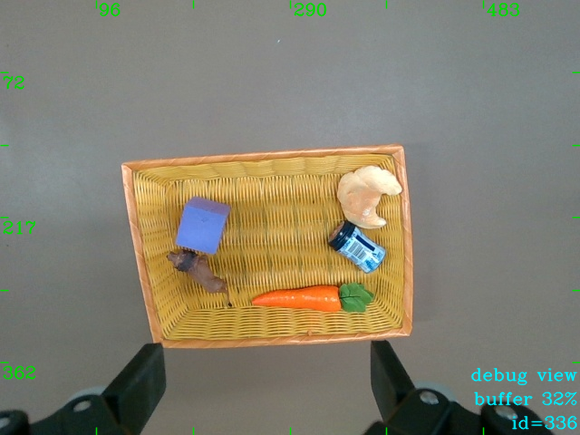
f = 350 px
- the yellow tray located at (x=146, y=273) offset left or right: Left 19.8 centimetres.
